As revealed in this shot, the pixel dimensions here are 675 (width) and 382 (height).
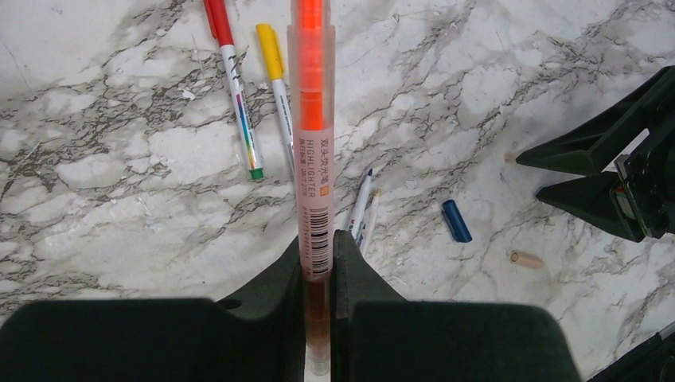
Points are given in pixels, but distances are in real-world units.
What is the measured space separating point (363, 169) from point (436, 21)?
0.499 ft

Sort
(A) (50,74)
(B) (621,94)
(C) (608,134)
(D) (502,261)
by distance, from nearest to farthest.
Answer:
(A) (50,74), (C) (608,134), (D) (502,261), (B) (621,94)

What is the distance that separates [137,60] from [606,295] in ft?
1.650

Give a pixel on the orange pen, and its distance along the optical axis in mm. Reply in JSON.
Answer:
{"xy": [310, 119], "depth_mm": 77}

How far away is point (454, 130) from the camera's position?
31.8cm

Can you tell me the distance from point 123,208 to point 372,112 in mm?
203

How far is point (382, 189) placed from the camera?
11.73 inches

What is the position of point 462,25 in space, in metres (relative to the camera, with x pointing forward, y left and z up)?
(0.318, -0.112, 0.158)

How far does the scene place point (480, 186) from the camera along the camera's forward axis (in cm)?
32.7

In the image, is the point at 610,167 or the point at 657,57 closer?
the point at 610,167

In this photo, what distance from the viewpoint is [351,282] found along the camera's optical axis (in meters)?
0.088

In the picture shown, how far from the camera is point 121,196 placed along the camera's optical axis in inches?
9.47

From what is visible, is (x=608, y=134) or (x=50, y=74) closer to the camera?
(x=50, y=74)

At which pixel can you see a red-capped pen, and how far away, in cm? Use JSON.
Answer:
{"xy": [232, 79], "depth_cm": 25.2}

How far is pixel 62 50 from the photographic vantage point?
0.750 feet

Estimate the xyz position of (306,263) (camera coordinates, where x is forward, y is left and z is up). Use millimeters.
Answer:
(99, 10, -19)

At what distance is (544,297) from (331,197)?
35.4 centimetres

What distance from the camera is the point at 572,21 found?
0.356 m

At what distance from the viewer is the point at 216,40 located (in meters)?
0.256
